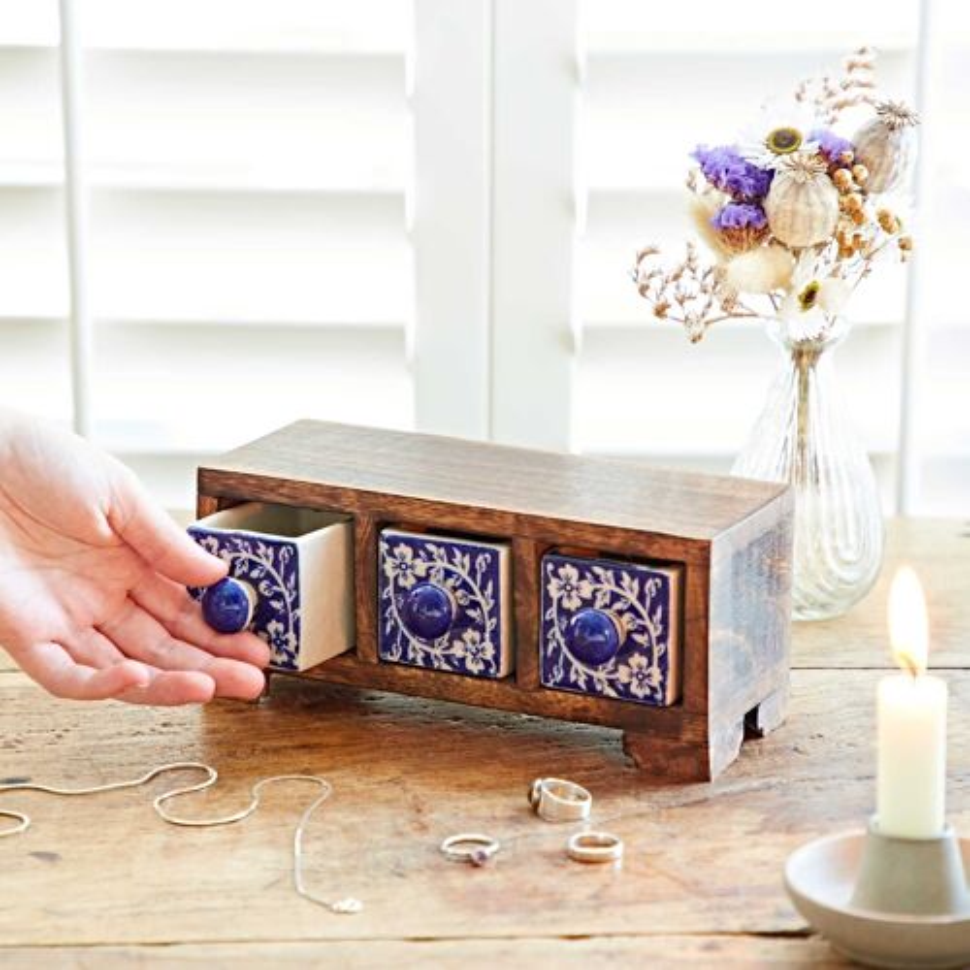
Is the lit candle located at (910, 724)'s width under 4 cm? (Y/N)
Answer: Y.
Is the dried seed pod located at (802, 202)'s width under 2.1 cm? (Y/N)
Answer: N.
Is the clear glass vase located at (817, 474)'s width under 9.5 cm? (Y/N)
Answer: Y.
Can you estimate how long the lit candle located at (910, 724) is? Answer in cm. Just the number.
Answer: 9.7
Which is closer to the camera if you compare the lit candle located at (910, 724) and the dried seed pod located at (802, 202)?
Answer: lit candle
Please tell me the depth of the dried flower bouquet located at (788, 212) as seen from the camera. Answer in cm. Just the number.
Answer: 153.1
